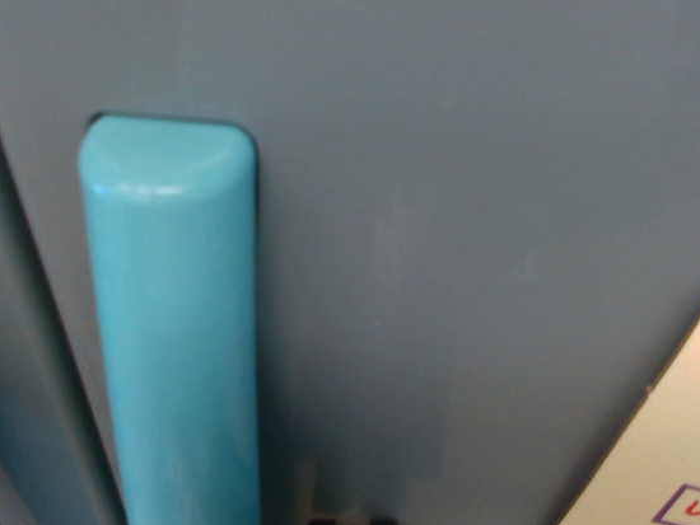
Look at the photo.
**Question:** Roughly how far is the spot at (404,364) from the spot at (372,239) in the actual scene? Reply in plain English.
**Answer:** I get 24 millimeters.

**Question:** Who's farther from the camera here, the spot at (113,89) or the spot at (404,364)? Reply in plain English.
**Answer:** My answer is the spot at (404,364).

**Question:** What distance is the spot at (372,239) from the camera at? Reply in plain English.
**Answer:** Roughly 103 millimeters from the viewpoint.

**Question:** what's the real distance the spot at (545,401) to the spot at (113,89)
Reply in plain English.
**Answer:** I get 76 millimeters.

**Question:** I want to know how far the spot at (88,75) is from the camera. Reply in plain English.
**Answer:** It's about 92 millimeters away.

